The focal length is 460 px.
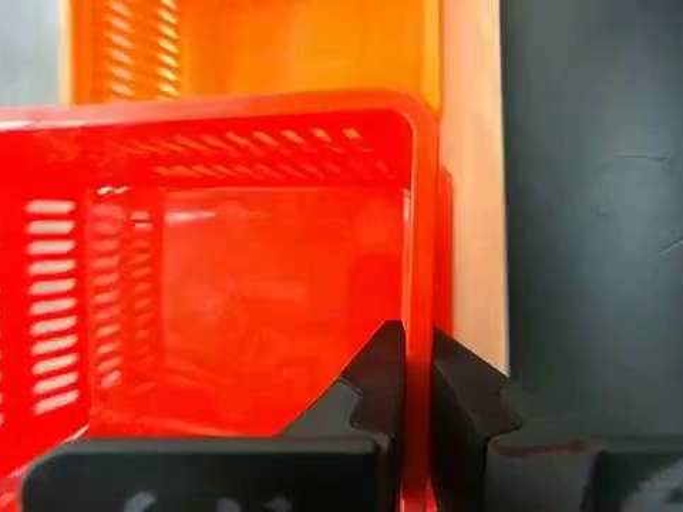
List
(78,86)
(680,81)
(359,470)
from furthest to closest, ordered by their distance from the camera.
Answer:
(680,81), (78,86), (359,470)

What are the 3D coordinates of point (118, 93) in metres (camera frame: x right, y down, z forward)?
(-0.107, -0.078, 0.227)

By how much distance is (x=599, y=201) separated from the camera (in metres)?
0.318

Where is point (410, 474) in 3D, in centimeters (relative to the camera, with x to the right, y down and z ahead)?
(1.3, 4.1, 8.5)

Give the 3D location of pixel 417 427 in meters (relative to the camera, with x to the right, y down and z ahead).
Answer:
(0.014, 0.032, 0.086)

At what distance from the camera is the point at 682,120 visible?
0.974 feet

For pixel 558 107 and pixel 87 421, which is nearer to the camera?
pixel 87 421

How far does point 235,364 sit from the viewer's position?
22.7cm

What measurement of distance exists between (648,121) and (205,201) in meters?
0.296

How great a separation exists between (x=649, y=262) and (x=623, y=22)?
16.8 cm

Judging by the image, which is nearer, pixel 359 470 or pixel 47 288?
pixel 359 470

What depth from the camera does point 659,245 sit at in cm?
30.4

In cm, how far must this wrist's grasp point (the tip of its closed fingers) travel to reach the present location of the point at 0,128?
11.9

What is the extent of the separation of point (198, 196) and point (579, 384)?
29.0 cm

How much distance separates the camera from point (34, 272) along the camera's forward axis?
0.209m

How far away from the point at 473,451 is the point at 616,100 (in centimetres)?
33.4

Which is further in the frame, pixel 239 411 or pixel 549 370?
pixel 549 370

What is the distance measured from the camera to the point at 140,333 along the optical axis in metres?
0.238

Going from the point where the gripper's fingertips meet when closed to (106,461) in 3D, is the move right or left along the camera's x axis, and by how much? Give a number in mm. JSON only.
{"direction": "left", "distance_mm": 34}

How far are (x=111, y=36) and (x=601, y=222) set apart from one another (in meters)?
0.320

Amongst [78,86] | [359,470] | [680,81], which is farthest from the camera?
[680,81]

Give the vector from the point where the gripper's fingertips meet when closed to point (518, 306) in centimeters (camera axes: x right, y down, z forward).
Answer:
(11.8, 1.8, 23.2)

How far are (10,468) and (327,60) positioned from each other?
0.240 metres

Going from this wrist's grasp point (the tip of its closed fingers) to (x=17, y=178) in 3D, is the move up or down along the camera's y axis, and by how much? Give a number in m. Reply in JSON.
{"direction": "up", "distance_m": 0.051}

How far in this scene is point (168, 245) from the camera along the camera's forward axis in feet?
0.782

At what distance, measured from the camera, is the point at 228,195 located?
227mm

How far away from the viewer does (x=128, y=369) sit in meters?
0.238
